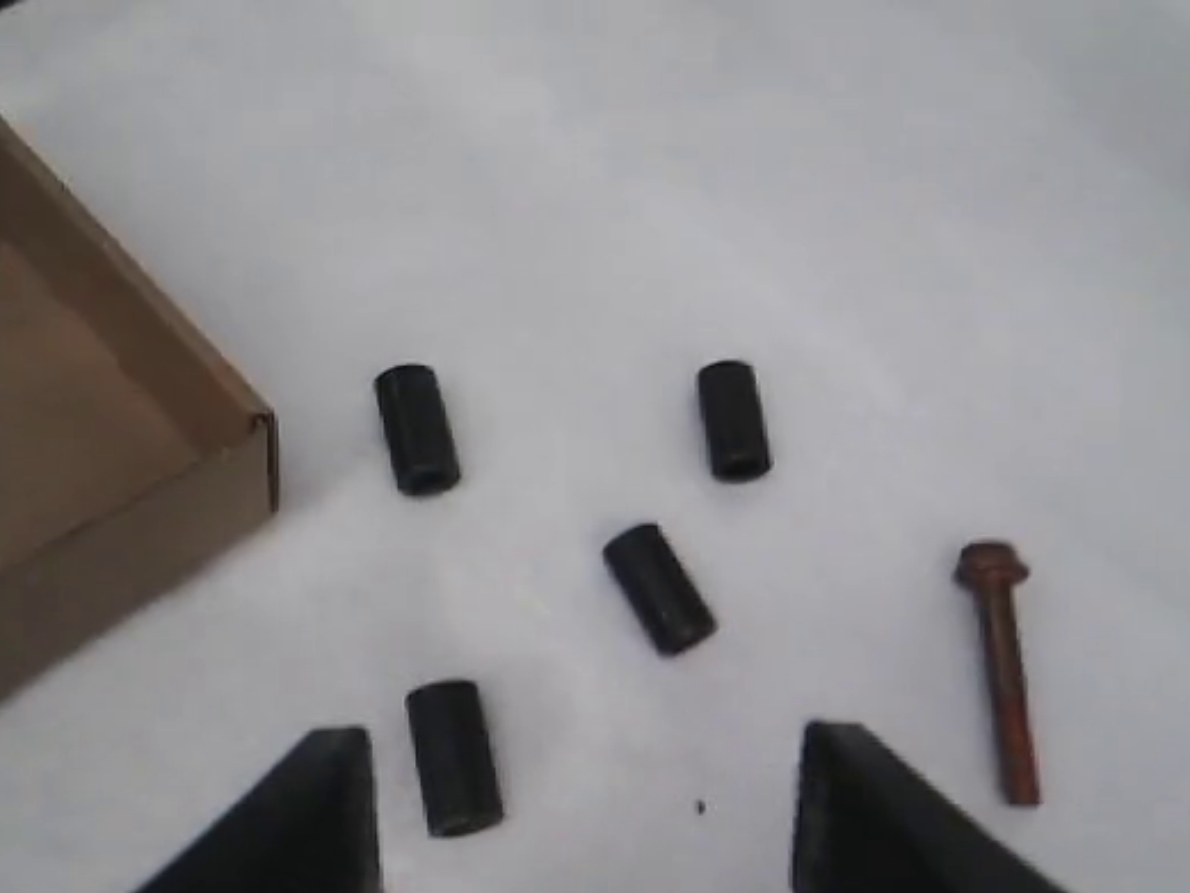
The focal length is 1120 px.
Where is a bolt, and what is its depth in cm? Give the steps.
Location: (990, 569)
Edge pixels: (990, 541), (1003, 790)
Size in pixels = sqrt((1003 - 990)^2 + (790 - 541)^2) = 249 px
Physical size: about 6.6 cm
Depth = focal length * physical size / size in pixels = 1120 * 6.6 / 249 = 29.7 cm
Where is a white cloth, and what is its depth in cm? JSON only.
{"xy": [990, 234], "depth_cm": 39.2}
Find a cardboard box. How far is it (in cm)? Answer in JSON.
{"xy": [55, 451], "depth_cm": 28.6}
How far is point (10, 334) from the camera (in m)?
0.297
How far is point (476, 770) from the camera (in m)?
0.261
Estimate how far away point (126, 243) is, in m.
0.321
